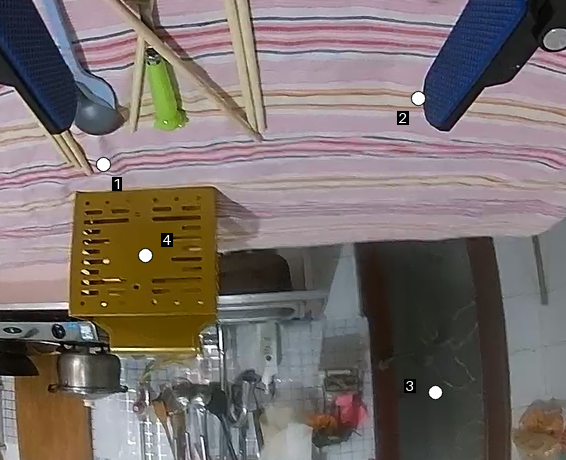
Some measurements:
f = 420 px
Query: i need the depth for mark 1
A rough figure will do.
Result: 0.34m
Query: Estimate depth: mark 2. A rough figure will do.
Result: 0.29m
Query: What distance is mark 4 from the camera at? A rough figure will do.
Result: 0.40m
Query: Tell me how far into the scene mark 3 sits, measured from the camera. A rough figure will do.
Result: 1.59m
